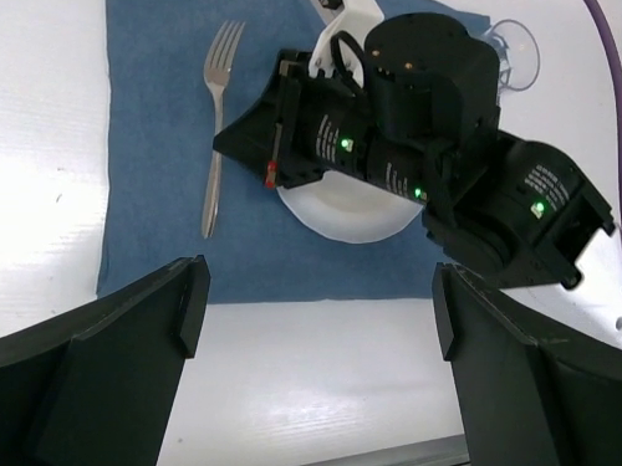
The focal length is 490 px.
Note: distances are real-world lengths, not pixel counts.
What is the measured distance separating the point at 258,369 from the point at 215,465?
0.099 metres

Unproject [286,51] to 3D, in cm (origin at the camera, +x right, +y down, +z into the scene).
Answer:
(-1.7, -13.1, 34.8)

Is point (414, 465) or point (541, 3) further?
point (541, 3)

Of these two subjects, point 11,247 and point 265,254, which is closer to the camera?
point 11,247

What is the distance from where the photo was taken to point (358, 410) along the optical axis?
1.836 feet

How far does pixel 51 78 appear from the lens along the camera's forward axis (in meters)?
0.435

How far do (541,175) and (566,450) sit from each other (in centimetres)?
23.8

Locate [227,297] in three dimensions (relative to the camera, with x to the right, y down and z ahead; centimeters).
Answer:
(-8.3, 6.4, 49.2)

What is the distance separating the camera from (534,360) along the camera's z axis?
0.078 m

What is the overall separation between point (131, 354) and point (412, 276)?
503 millimetres

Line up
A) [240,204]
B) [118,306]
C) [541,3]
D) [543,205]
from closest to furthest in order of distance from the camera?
[118,306], [543,205], [240,204], [541,3]

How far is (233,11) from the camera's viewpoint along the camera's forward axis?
0.489m

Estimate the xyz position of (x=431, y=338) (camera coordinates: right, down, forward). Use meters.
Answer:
(0.149, 0.131, 0.601)

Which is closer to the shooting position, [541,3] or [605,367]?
[605,367]

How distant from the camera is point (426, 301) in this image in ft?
1.963

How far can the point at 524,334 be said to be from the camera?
0.087 m

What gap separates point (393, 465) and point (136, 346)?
0.548 meters

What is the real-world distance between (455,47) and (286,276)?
1.044ft

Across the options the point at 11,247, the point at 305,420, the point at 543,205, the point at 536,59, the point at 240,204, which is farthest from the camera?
the point at 536,59

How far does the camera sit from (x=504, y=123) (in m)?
0.654

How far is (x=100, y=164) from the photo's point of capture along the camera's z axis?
45.1cm

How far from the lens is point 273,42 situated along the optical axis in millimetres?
506

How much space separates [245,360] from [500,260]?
311 millimetres
